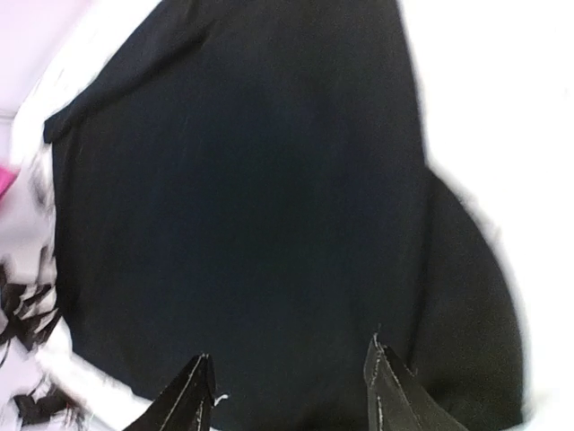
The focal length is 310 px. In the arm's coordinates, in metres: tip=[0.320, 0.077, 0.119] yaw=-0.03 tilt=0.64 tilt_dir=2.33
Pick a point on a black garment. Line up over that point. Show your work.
Black garment: at (256, 217)
Where the gripper would land: (360, 290)
Gap right in the picture ≈ -0.077 m
Gap up in the picture ≈ 0.047 m
Picture right, in the arm's axes = (cos(yaw), sin(yaw)) = (cos(-0.03), sin(-0.03)) = (1.000, -0.030)
Picture up, in the arm's axes = (-sin(yaw), cos(yaw)) = (0.030, 1.000)
Move = gap right × picture right + gap up × picture up = -0.077 × (1.000, -0.030) + 0.047 × (0.030, 1.000) = (-0.076, 0.049) m
Target = tip + move = (0.320, 0.077) + (-0.076, 0.049) = (0.244, 0.126) m
Distance to move = √((-0.076)² + 0.049²) = 0.090 m
Lined up before the move (within 0.02 m)? 0.090 ≥ 0.02, so no
